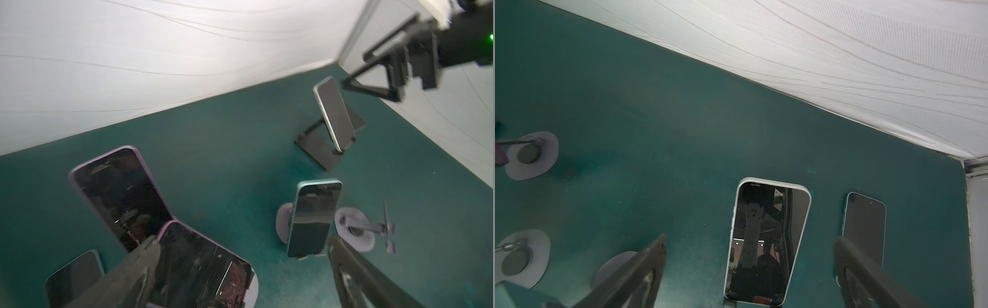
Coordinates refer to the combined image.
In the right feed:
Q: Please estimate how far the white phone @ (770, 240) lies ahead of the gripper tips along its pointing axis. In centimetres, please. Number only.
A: 5.8
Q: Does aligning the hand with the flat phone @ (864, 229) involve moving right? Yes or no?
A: Yes.
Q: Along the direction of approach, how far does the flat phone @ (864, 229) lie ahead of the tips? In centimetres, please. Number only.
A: 14.5
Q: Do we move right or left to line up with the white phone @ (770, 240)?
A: right
